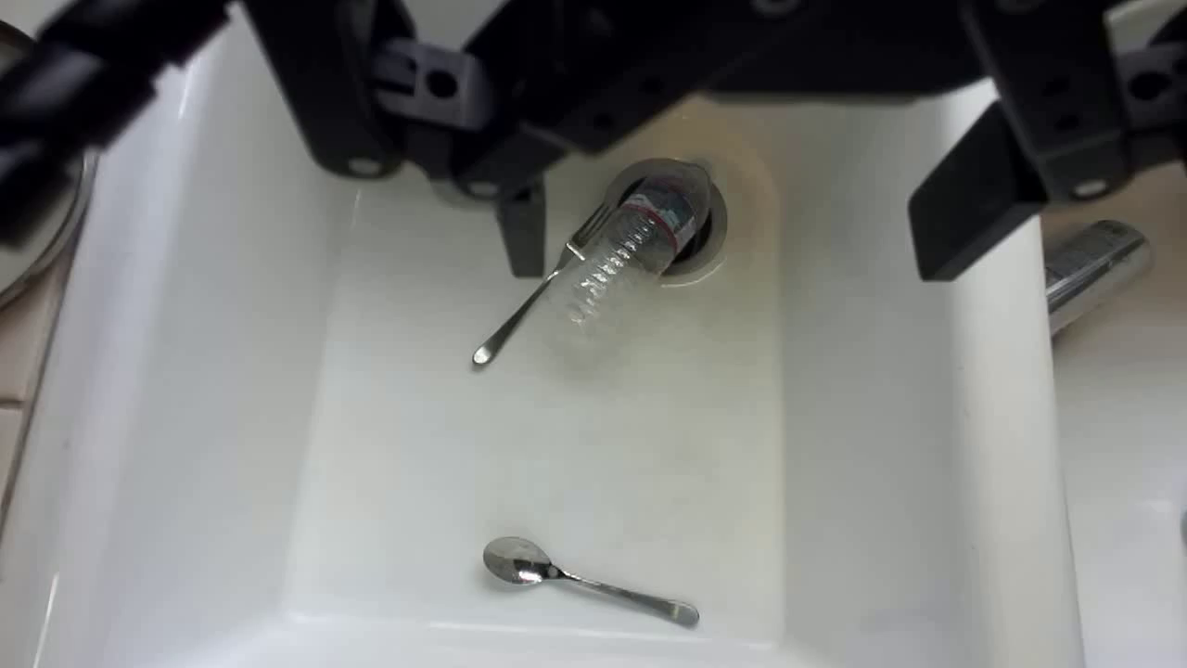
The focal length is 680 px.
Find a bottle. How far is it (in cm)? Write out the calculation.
Position in the image: (657, 219)
Opposite edges: (607, 224), (662, 272)
Apparent size = √((662 − 607)² + (272 − 224)²) = 73 px
Actual size ≈ 3.5 cm
Depth = focal length × actual size / apparent size = 680 × 3.5 / 73 = 32.6 cm
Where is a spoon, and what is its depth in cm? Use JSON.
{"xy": [533, 569], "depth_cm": 30.2}
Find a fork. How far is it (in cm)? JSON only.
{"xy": [567, 256], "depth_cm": 32.9}
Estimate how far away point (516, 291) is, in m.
0.33
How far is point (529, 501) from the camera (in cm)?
31.1
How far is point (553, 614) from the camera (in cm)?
30.1
